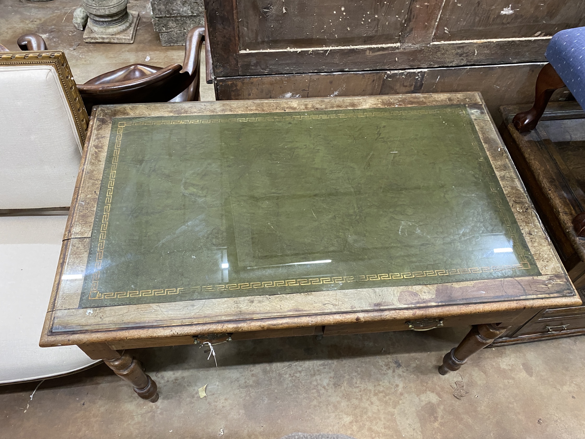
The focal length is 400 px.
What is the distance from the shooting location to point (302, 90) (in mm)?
1905

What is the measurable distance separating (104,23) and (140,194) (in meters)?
2.94

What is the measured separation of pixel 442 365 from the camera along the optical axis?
1.93m

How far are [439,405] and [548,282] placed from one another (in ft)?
3.02

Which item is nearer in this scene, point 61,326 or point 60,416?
point 61,326

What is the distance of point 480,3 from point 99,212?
1717 millimetres

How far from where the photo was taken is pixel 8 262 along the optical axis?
159cm

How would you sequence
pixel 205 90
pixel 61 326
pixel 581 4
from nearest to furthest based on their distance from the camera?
pixel 61 326 → pixel 581 4 → pixel 205 90

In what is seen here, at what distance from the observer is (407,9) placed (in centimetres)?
166

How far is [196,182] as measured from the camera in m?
1.49

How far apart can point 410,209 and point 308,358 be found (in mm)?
980

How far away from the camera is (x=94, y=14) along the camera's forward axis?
3.52 metres

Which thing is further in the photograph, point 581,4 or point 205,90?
point 205,90

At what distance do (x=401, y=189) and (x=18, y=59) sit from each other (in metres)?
1.40

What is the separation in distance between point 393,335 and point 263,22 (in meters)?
1.61

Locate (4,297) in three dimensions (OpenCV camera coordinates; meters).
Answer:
(-1.09, 0.29, 1.51)

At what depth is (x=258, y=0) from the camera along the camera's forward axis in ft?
5.12

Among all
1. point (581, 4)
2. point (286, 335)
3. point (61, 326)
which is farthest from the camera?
point (581, 4)

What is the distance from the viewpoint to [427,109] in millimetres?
1751

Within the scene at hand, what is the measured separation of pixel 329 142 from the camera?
1.63 metres

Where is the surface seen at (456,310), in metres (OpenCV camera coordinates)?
(0.50, 0.27, 1.21)

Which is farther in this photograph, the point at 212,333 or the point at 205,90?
the point at 205,90

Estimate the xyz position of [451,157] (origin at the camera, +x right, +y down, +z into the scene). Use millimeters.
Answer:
(635, -248, 1596)
